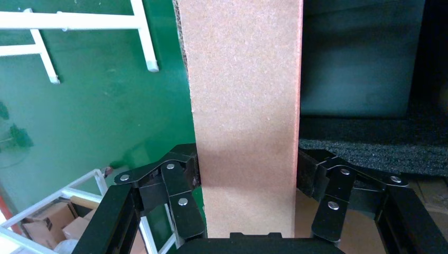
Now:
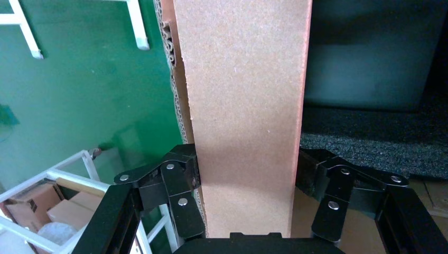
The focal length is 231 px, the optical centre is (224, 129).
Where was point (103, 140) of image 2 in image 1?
[114, 159]
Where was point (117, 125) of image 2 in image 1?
[127, 144]
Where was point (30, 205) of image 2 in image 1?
[46, 223]
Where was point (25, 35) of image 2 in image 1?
[44, 63]
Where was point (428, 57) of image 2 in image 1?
[410, 70]
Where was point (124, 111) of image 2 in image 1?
[134, 130]
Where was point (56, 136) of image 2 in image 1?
[69, 156]
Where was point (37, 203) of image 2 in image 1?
[53, 222]
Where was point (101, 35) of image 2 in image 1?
[113, 59]
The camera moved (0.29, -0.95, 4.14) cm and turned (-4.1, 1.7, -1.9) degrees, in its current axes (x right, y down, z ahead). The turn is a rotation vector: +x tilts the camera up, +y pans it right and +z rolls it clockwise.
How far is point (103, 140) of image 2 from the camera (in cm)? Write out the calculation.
In image 1: (114, 159)
Lens distortion: small
With the camera's turn undone = (114, 159) rotated by (4.1, -1.7, 1.9) degrees = (106, 139)
Shift in x = 106 - 103 = 3 px, too small to triangulate
Depth ≈ 183.3 cm
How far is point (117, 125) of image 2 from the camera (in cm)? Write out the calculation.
In image 1: (127, 144)
Lens distortion: small
With the camera's turn undone = (127, 144) rotated by (4.1, -1.7, 1.9) degrees = (119, 124)
Shift in x = 119 - 117 = 2 px, too small to triangulate
Depth ≈ 167.0 cm
